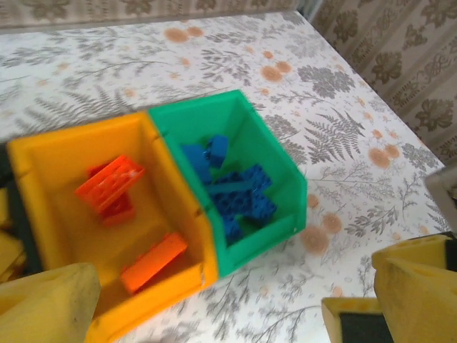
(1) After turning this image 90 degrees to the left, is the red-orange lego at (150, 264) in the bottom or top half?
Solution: Bottom.
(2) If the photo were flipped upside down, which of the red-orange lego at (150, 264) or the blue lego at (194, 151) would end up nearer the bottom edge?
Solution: The blue lego.
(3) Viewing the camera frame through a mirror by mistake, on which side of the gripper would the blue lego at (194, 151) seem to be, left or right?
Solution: Right.
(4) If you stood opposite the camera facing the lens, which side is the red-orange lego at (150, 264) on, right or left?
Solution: Right.
